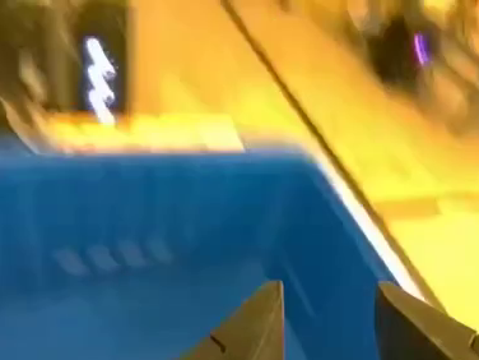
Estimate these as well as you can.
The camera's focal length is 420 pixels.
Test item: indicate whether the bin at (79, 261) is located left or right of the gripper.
Left
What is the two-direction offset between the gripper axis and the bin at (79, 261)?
Left 25.5 centimeters, down 14.1 centimeters
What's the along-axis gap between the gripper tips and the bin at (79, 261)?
31.8 centimeters
